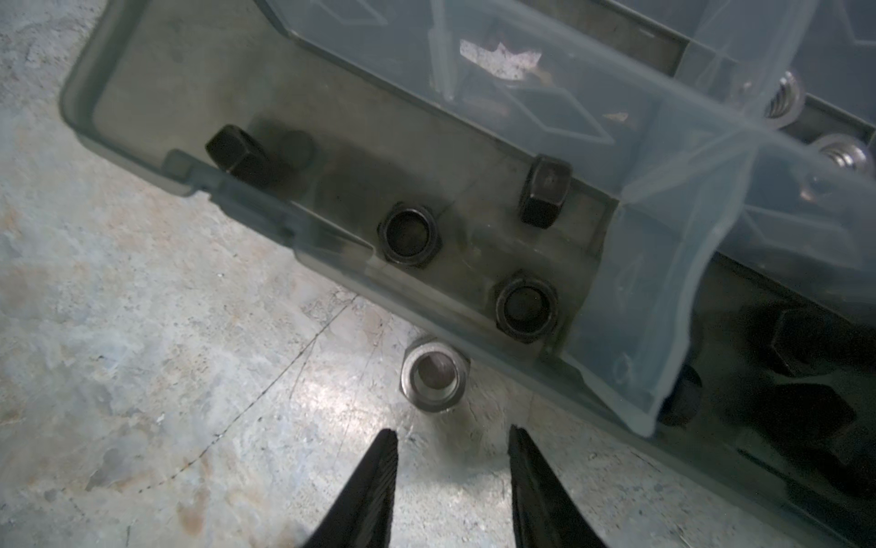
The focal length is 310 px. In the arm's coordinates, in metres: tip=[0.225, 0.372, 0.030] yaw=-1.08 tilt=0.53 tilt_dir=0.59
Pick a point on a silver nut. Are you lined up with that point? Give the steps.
Silver nut: pixel (436, 366)
Spot straight below the gripper: (449, 415)
Gap right in the image ≈ -0.004 m
Gap up in the image ≈ 0.017 m
Image right, in the arm's axes = (cos(yaw), sin(yaw)) = (cos(-1.08), sin(-1.08)) = (0.471, -0.882)
Image up, in the arm's axes = (-sin(yaw), cos(yaw)) = (0.882, 0.471)
Move = gap right * image right + gap up * image up = -0.004 * (0.471, -0.882) + 0.017 * (0.882, 0.471) = (0.013, 0.012) m
New position = tip + move = (0.225, 0.372) + (0.013, 0.012) = (0.238, 0.384) m
Distance to move = sqrt(0.013^2 + 0.012^2) = 0.018 m
Lined up (within 0.02 m)? 0.018 < 0.02, so yes
